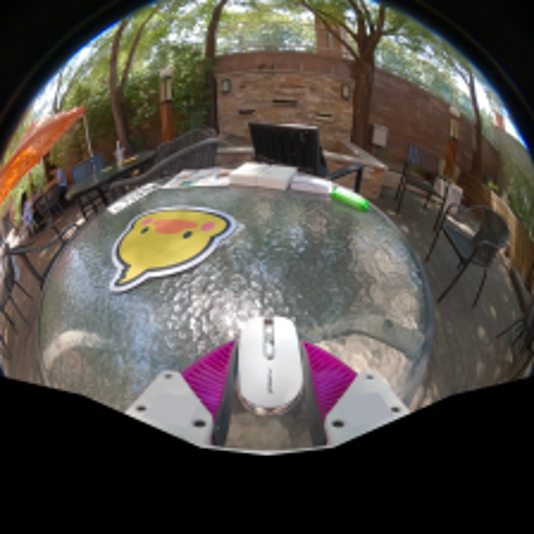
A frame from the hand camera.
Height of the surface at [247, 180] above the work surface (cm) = 1.6
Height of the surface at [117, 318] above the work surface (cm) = 0.0
